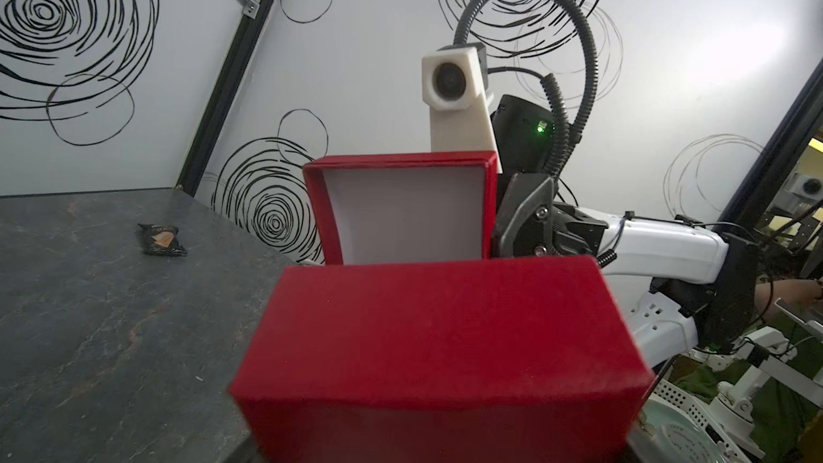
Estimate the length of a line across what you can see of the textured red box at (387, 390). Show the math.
Physical size ≈ 8.3 cm
Opposite edges: (231, 392), (645, 388)
Size in the image = √((645 − 231)² + (392 − 388)²) = 414 px
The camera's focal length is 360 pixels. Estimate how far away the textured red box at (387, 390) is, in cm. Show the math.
Depth = focal length × physical size / size in the image = 360 × 8.3 / 414 = 7.2 cm
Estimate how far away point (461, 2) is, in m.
0.714
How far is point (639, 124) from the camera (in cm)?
68.8
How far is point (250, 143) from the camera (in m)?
0.802
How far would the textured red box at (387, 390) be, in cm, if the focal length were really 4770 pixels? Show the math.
Depth = focal length × physical size / size in the image = 4770 × 8.3 / 414 = 95.6 cm
